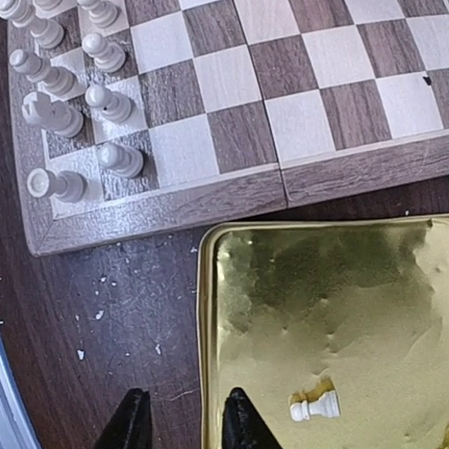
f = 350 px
[INFO] lateral and vertical TCP move to the board at (284, 86) (cm; count right and up as positive): (4.8, 8.0)
[INFO] the shiny gold tray at (381, 309) left or right of hand: right
[INFO] forward distance from fingertips along the approach axis to the shiny gold tray at (381, 309) (cm): 7.0
